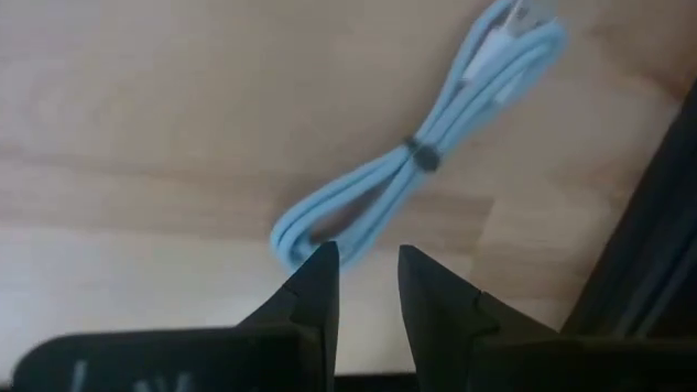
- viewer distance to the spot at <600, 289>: 7 in
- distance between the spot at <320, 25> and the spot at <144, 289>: 4 in
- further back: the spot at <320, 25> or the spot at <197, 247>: The spot at <197, 247>
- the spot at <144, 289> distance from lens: 5 in
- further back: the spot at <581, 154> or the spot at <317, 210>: The spot at <581, 154>
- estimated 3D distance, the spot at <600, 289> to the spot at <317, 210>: 6 in
